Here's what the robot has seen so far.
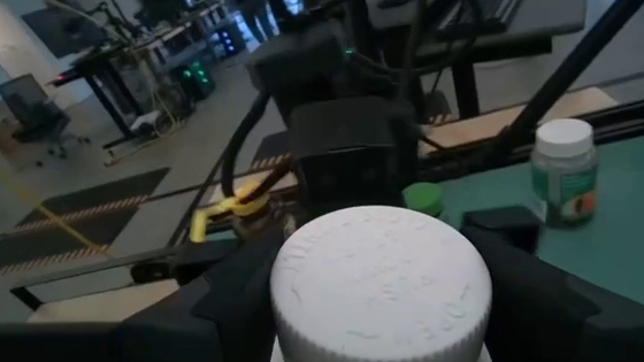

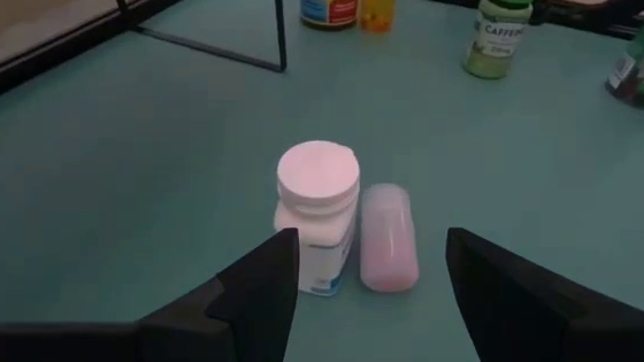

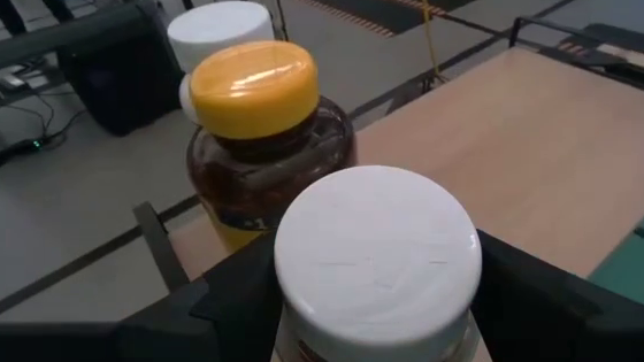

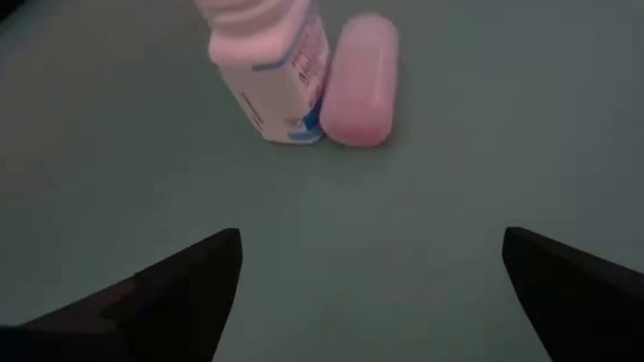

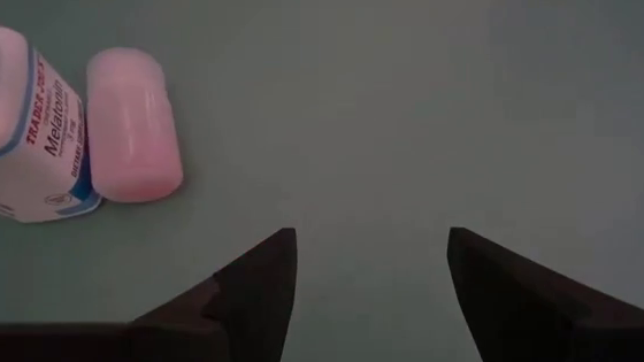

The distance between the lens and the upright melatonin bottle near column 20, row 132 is 0.12 meters.
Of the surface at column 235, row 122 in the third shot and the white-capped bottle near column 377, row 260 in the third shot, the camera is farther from the surface at column 235, row 122 in the third shot.
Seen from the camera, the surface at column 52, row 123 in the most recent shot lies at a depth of 0.14 meters.
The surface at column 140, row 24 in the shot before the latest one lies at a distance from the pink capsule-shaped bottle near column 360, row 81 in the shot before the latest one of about 0.22 meters.
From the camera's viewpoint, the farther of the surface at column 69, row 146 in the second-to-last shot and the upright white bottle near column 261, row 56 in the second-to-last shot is the surface at column 69, row 146 in the second-to-last shot.
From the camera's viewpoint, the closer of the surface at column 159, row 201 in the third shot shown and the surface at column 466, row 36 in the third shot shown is the surface at column 159, row 201 in the third shot shown.
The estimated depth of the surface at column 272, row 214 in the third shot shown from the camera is 0.15 meters.
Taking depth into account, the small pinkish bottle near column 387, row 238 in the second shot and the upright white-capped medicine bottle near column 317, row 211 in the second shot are 0.06 meters apart.
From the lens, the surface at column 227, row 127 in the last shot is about 0.19 meters away.
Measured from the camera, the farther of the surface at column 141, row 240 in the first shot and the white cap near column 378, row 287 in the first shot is the surface at column 141, row 240 in the first shot.
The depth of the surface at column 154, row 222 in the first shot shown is 2.55 meters.
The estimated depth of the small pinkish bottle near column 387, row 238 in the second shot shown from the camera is 0.21 meters.
